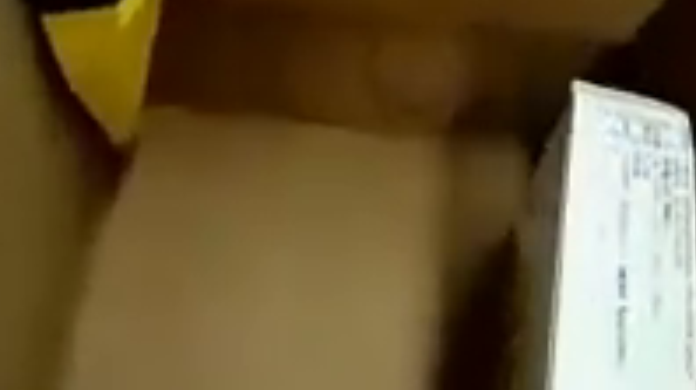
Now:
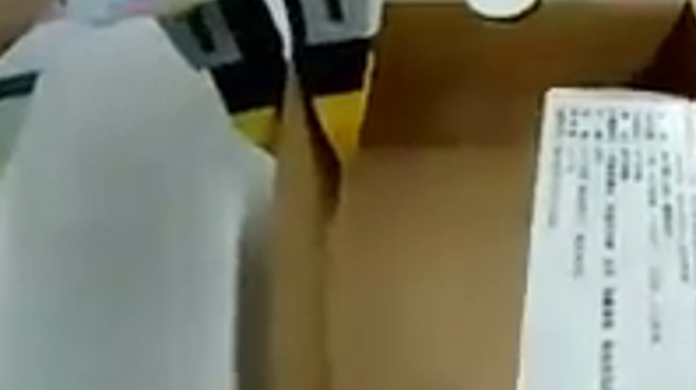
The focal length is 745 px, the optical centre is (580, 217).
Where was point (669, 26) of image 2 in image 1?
out of view
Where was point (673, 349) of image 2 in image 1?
moved
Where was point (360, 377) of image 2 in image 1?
out of view
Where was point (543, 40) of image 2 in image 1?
out of view
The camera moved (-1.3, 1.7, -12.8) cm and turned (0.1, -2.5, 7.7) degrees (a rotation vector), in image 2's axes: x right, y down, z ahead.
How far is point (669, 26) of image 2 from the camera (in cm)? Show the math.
Same point in image 1: out of view, so can't triangulate
Depth by eye ≈ 29.9 cm
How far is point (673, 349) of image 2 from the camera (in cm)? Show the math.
Same point in image 1: it moved, so can't triangulate
Depth by eye ≈ 9.3 cm
